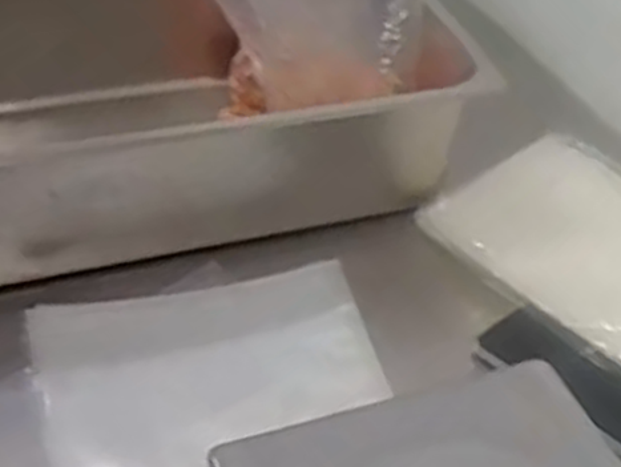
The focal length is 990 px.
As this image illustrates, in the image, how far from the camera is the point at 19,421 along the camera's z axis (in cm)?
76.9

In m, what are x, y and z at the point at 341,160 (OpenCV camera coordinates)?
(0.027, -0.063, 0.872)

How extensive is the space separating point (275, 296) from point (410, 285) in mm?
118

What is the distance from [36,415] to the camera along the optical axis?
776 millimetres

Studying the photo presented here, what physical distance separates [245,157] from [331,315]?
151 millimetres

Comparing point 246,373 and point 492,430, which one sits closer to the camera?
point 492,430

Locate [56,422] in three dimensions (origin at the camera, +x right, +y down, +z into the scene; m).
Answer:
(-0.197, 0.148, 0.781)

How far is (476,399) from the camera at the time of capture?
23.45 inches

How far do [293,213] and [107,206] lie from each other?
0.557 ft

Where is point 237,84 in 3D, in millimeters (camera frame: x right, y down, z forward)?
(-78, -160, 1099)

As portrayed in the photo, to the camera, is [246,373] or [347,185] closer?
[246,373]

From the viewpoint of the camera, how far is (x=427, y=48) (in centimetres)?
96.6

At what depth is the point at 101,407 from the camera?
0.791 meters

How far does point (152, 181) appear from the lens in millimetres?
824

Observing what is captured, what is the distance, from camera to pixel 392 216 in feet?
3.079

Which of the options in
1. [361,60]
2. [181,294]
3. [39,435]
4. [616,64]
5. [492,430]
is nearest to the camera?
[492,430]

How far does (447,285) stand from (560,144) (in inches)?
9.63

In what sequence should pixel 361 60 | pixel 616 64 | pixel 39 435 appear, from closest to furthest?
1. pixel 39 435
2. pixel 361 60
3. pixel 616 64

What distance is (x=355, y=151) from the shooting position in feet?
2.848

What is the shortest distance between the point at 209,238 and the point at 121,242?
0.076m

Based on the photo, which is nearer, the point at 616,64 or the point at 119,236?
the point at 119,236

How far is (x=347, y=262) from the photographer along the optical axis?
2.959 feet

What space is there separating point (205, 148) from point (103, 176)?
8.3 centimetres
